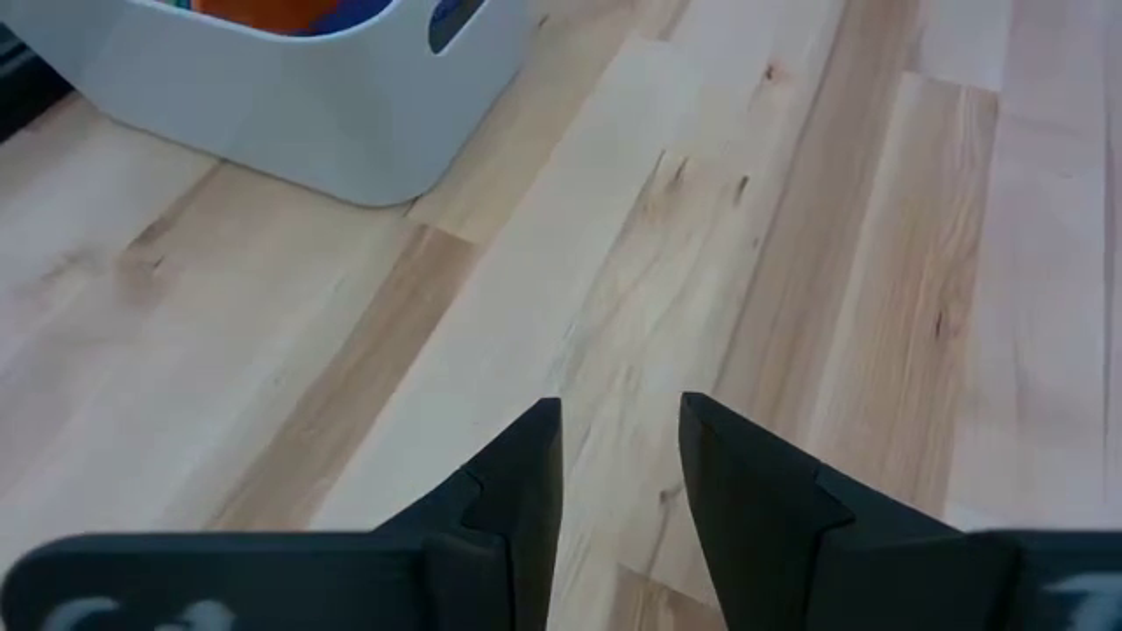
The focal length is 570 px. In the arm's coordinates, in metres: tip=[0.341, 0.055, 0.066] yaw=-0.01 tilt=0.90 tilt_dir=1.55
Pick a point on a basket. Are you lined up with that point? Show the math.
Basket: at (316, 121)
Going straight down, the gripper lands at: (597, 512)
Gap right in the image ≈ -0.091 m
Gap up in the image ≈ 0.110 m
Image right, in the arm's axes = (cos(yaw), sin(yaw)) = (cos(-0.01), sin(-0.01)) = (1.000, -0.010)
Image up, in the arm's axes = (-sin(yaw), cos(yaw)) = (0.010, 1.000)
Move = gap right × image right + gap up × image up = -0.091 × (1.000, -0.010) + 0.110 × (0.010, 1.000) = (-0.090, 0.111) m
Target = tip + move = (0.341, 0.055) + (-0.090, 0.111) = (0.251, 0.166) m
Distance to move = √((-0.090)² + 0.111²) = 0.143 m
Lined up (within 0.02 m)? 0.143 ≥ 0.02, so no
